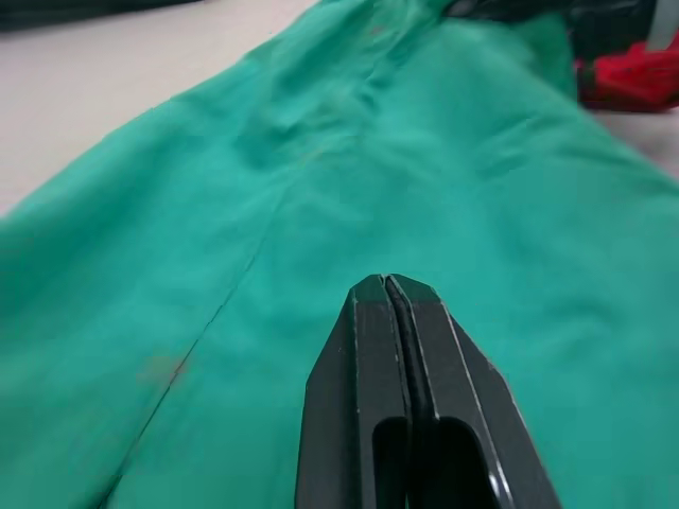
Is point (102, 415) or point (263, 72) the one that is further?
point (263, 72)

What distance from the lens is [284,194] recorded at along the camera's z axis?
0.518 feet

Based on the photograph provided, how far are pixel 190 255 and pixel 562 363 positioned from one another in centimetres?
11.5

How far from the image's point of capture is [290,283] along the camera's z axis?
0.414 ft

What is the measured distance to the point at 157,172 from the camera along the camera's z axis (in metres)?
0.172

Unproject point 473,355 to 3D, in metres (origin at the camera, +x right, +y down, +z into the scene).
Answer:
(0.021, 0.016, 0.065)

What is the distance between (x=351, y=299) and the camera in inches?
2.99

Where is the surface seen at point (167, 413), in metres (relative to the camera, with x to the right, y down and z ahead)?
(-0.040, 0.037, 0.097)

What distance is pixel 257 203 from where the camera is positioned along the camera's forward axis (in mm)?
157

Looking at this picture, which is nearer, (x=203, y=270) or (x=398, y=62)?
(x=203, y=270)

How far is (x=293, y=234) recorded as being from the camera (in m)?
0.141

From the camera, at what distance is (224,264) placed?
0.438 feet

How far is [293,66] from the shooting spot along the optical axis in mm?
236

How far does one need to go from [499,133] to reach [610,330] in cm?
10.7

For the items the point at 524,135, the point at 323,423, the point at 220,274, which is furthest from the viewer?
the point at 524,135

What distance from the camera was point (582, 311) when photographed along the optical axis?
0.390 ft

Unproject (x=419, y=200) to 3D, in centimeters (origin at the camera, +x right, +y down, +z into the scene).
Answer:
(3.1, -2.0, 16.1)

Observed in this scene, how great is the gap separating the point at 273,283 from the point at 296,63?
0.162 m

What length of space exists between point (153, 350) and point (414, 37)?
0.236 m

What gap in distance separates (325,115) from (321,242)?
10.0 cm

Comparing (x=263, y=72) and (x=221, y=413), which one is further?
(x=263, y=72)

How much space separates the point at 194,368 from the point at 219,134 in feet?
0.409

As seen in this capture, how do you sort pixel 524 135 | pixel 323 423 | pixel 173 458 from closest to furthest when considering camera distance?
1. pixel 323 423
2. pixel 173 458
3. pixel 524 135
